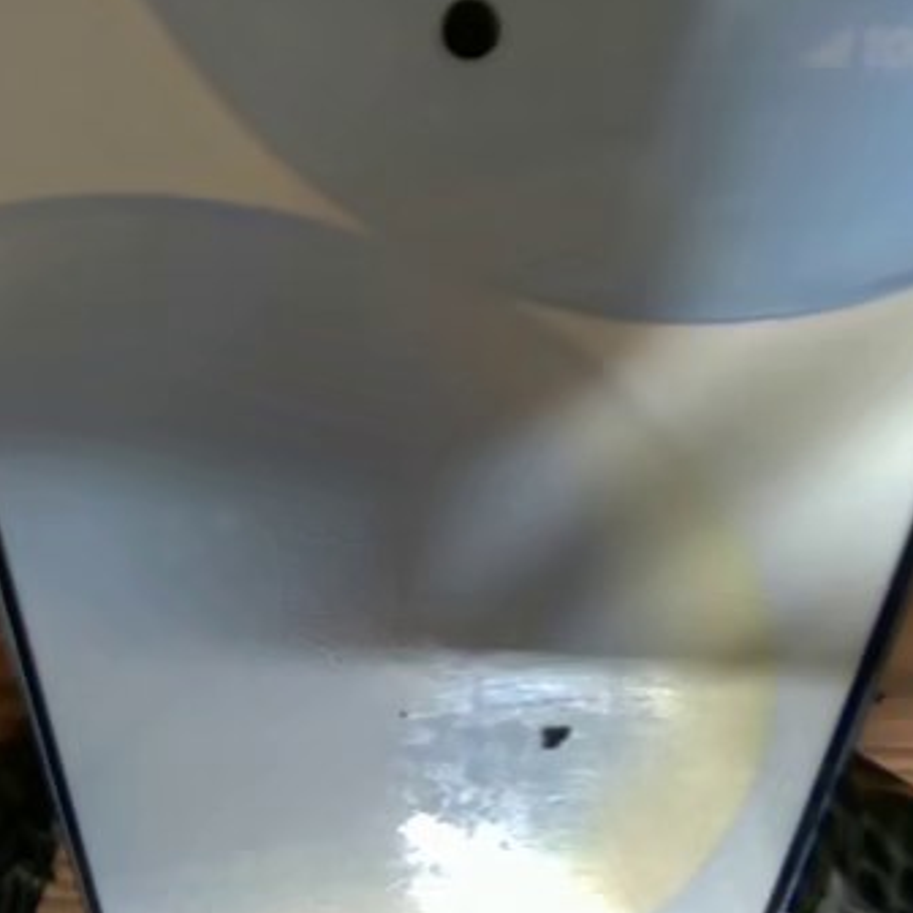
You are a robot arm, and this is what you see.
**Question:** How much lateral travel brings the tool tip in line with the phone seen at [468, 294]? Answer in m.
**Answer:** right 0.003

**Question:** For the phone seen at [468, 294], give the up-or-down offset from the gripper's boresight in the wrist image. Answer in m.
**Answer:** up 0.057

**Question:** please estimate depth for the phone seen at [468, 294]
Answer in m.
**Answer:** 0.057

